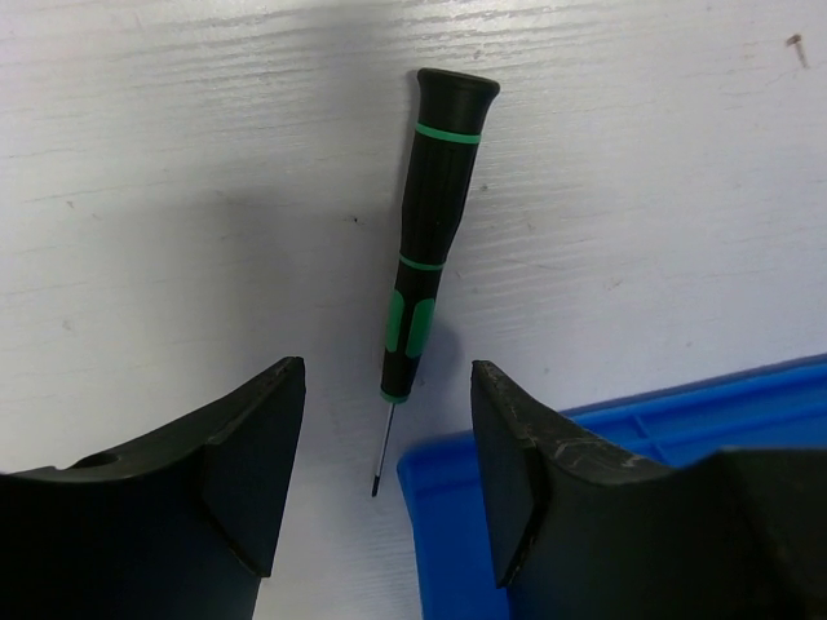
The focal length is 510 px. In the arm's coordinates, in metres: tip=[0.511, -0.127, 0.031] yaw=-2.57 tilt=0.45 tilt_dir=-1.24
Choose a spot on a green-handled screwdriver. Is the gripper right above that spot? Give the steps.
Green-handled screwdriver: pixel (455, 100)
Where the gripper would land: (383, 357)
Offset right in the picture ≈ 0.018 m
Offset up in the picture ≈ 0.074 m
Picture right, in the arm's axes = (cos(yaw), sin(yaw)) = (cos(-2.57), sin(-2.57)) = (-0.841, -0.541)
Picture up, in the arm's axes = (-sin(yaw), cos(yaw)) = (0.541, -0.841)
Move = offset right × picture right + offset up × picture up = 0.018 × (-0.841, -0.541) + 0.074 × (0.541, -0.841) = (0.025, -0.072) m
Target = tip + move = (0.511, -0.127) + (0.025, -0.072) = (0.536, -0.199) m
Length of the move = √(0.025² + (-0.072)²) = 0.076 m
Lined up (within 0.02 m)? 0.076 ≥ 0.02, so no
